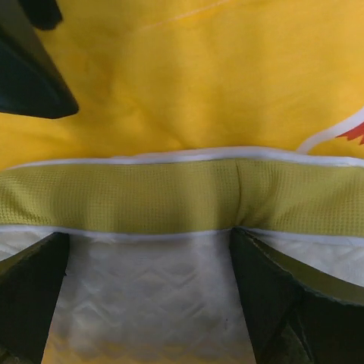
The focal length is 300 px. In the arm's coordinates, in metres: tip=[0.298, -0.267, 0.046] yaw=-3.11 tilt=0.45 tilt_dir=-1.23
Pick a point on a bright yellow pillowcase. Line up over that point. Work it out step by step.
Bright yellow pillowcase: pixel (185, 76)
Spot straight below the gripper: (150, 233)
Gap right in the picture ≈ 0.013 m
Gap up in the picture ≈ 0.073 m
Picture right, in the arm's axes = (cos(yaw), sin(yaw)) = (cos(-3.11), sin(-3.11)) = (-1.000, -0.032)
Picture up, in the arm's axes = (-sin(yaw), cos(yaw)) = (0.032, -1.000)
Move = gap right * picture right + gap up * picture up = 0.013 * (-1.000, -0.032) + 0.073 * (0.032, -1.000) = (-0.011, -0.073) m
New position = tip + move = (0.298, -0.267) + (-0.011, -0.073) = (0.287, -0.340) m
Length of the move = sqrt((-0.011)^2 + (-0.073)^2) = 0.074 m
Lined up to begin with (within 0.02 m)? 0.074 >= 0.02, so no
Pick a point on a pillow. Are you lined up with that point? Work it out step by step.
Pillow: pixel (147, 303)
Spot straight below the gripper: (150, 233)
Gap right in the picture ≈ 0.001 m
Gap up in the picture ≈ -0.026 m
Picture right, in the arm's axes = (cos(yaw), sin(yaw)) = (cos(-3.11), sin(-3.11)) = (-1.000, -0.032)
Picture up, in the arm's axes = (-sin(yaw), cos(yaw)) = (0.032, -1.000)
Move = gap right * picture right + gap up * picture up = 0.001 * (-1.000, -0.032) + (-0.026) * (0.032, -1.000) = (-0.002, 0.026) m
New position = tip + move = (0.298, -0.267) + (-0.002, 0.026) = (0.296, -0.241) m
Length of the move = sqrt((-0.002)^2 + 0.026^2) = 0.026 m
Lined up (within 0.02 m)? 0.026 >= 0.02, so no
